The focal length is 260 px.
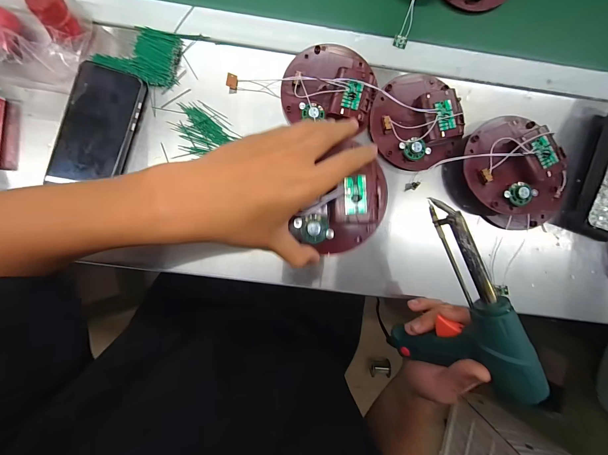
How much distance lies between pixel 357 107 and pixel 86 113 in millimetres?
331

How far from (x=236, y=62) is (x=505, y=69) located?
1.177ft

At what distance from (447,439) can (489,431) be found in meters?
0.245

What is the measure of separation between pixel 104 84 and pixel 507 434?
4.296 feet

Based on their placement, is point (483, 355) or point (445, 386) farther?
point (445, 386)

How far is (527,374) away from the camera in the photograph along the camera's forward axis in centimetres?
21.6

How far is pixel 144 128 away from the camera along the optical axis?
0.331 meters

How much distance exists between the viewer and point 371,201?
0.257 metres

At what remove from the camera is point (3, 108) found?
12.71 inches

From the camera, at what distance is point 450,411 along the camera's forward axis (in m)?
1.033

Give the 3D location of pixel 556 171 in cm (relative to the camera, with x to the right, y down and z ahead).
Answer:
(30.1, -6.6, 31.2)

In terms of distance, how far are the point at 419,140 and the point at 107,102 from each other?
1.270ft

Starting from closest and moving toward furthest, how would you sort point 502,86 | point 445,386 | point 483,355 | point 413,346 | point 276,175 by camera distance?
point 276,175, point 483,355, point 445,386, point 413,346, point 502,86

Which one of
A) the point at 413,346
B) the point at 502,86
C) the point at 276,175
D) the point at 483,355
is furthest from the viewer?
the point at 502,86

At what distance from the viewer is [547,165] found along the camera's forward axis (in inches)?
12.12

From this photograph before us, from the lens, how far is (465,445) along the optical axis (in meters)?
0.954

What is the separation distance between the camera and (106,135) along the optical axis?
319 mm

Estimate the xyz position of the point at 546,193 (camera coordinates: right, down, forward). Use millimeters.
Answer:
(298, -42, 323)

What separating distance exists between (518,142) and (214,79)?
38.2cm

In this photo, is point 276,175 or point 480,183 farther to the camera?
point 480,183

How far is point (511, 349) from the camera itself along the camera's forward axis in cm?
21.5

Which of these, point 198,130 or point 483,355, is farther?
point 198,130

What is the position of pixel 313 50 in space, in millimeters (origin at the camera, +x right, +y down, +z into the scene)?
(12, -225, 334)
